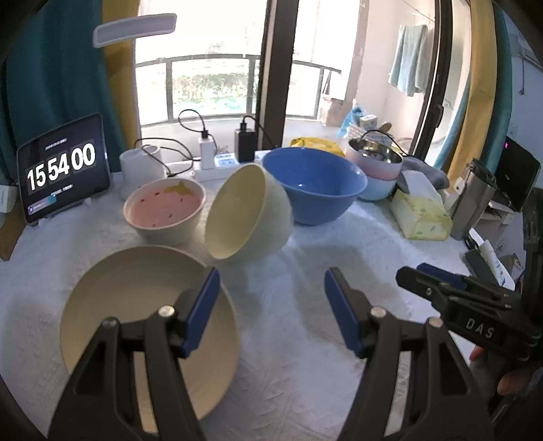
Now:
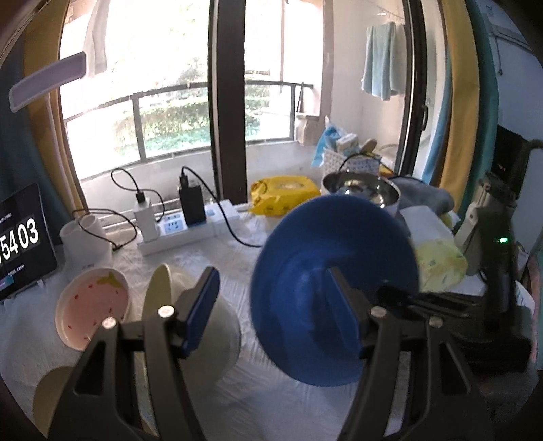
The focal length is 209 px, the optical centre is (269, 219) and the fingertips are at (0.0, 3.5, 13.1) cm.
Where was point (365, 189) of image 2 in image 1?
[378, 155]
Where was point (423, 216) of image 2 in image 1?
[420, 179]
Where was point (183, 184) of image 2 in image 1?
[242, 129]
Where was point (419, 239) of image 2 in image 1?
[414, 194]
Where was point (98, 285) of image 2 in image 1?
[164, 193]
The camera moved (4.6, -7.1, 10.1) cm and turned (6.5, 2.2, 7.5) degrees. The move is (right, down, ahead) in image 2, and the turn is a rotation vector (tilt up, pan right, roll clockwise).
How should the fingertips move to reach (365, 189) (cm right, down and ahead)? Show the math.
In image 1: (378, 155)
Lens distortion: too large to triangulate
Estimated depth ≈ 29.9 cm
Right of the camera ≈ 14.9 cm
Down from the camera ≈ -4.7 cm
Offset = (right, down, depth) - fingertips = (14.9, -4.7, 29.9) - (0.0, 3.5, 13.1) = (14.9, -8.2, 16.8) cm
Between the fingers? no
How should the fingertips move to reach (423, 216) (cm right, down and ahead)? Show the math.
In image 1: (420, 179)
Lens distortion: too large to triangulate
Estimated depth ≈ 23.4 cm
Right of the camera ≈ 21.5 cm
Down from the camera ≈ -0.4 cm
Offset = (right, down, depth) - fingertips = (21.5, -0.4, 23.4) - (0.0, 3.5, 13.1) = (21.5, -3.9, 10.3) cm
Between the fingers? no
